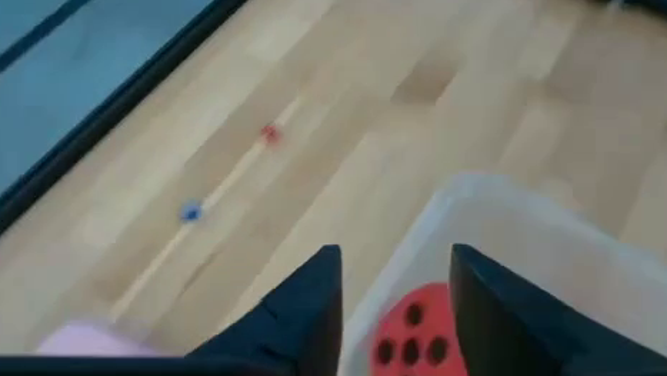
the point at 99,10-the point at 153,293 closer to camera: point at 153,293
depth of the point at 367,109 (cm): 53
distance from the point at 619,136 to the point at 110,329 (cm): 57
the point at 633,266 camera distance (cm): 45
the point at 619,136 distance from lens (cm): 52
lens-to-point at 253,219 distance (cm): 46
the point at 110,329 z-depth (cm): 41
